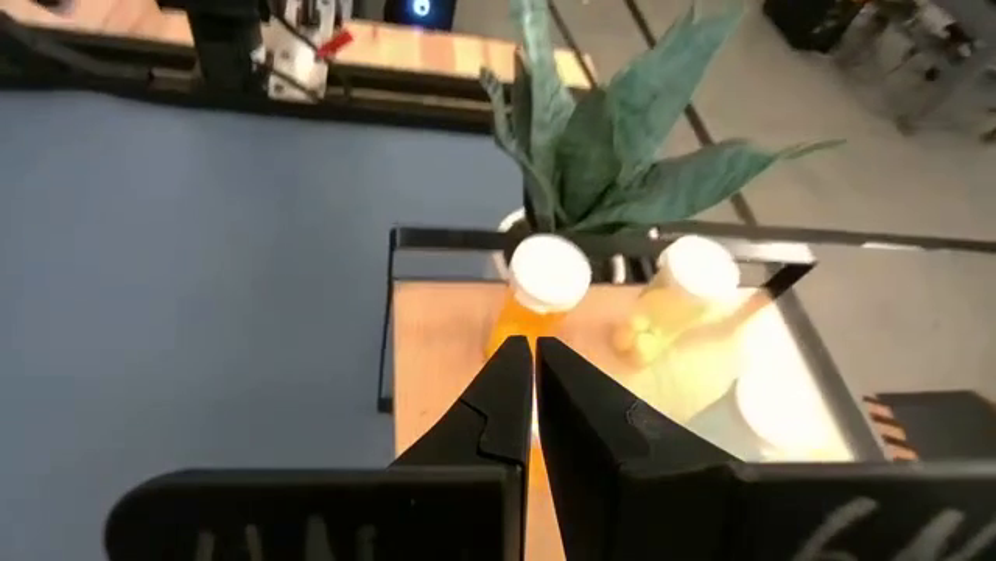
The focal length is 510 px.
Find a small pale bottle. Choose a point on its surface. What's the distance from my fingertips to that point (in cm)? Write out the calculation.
Where the fingertips would meet: at (542, 362), depth ≈ 10.9 cm
Small pale bottle: at (548, 265), depth ≈ 17.2 cm
Forward = object depth − fingertip depth = 17.2 − 10.9 = 6.3 cm
Right of the fingertips ≈ 0.8 cm
Down from the fingertips ≈ -2.2 cm
Straight-line distance = √(forward² + right² + down²) = √(6.3² + 0.8² + (-2.2)²) = 6.7 cm
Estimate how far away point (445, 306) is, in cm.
22.6
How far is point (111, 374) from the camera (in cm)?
31.9
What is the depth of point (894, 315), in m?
1.85
